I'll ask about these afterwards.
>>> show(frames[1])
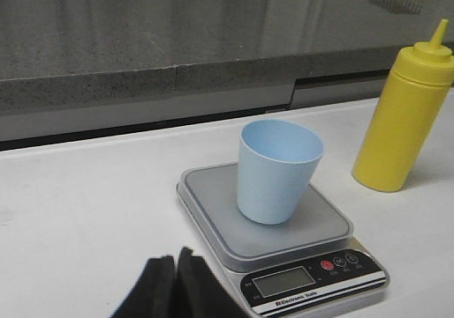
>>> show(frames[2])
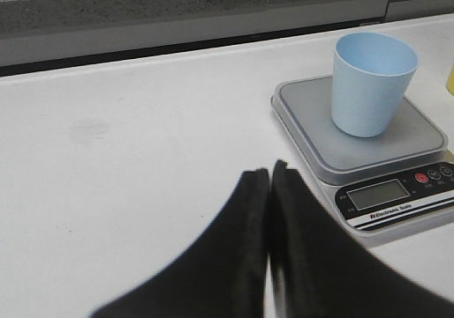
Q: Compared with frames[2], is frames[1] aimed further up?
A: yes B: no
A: A
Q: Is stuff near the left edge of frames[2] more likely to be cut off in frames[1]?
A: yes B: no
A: A
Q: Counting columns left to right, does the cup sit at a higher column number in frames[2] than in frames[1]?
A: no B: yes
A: B
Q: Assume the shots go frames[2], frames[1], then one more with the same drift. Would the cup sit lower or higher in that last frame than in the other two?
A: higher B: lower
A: B
